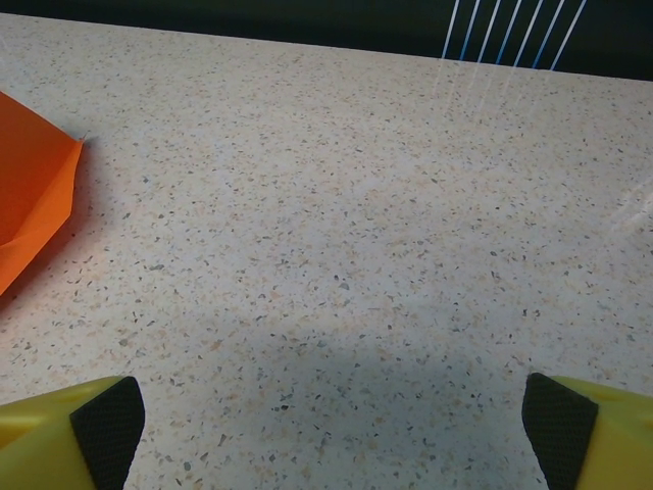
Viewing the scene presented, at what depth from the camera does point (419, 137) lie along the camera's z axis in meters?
0.30

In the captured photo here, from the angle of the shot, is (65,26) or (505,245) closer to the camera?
(505,245)

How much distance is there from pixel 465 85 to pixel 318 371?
29.5 cm

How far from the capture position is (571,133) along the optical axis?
0.32 metres

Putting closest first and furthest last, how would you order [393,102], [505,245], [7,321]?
[7,321] → [505,245] → [393,102]

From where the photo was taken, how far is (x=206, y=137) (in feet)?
0.95

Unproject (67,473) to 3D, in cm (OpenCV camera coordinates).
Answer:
(-4.5, 3.9, 6.8)

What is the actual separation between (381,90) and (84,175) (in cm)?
23.9

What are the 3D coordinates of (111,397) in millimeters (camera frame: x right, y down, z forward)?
(-44, 31, 81)

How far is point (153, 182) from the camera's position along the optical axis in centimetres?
25.7

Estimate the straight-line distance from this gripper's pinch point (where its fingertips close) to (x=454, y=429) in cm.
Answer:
10.1

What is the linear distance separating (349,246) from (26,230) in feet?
0.60

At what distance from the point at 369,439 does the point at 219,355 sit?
0.08m

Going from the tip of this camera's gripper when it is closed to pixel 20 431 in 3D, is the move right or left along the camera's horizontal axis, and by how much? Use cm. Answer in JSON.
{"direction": "left", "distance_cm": 5.5}

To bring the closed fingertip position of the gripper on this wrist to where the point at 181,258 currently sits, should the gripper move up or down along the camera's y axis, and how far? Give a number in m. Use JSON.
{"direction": "up", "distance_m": 0.029}

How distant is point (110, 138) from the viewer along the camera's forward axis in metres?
0.28

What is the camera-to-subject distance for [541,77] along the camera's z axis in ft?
1.22

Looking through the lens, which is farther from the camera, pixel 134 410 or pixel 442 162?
pixel 442 162

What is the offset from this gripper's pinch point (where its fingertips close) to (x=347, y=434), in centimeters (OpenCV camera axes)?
(0.7, 4.2, 7.3)

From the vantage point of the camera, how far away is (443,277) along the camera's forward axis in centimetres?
21.9

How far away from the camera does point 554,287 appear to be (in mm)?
218

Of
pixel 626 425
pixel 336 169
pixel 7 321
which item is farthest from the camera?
pixel 336 169

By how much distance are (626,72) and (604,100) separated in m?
0.09

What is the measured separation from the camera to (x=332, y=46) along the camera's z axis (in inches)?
16.66

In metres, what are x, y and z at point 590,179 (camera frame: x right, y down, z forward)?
(0.185, -0.049, 0.279)

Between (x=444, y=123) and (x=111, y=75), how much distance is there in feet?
0.93

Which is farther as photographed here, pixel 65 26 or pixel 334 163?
pixel 65 26
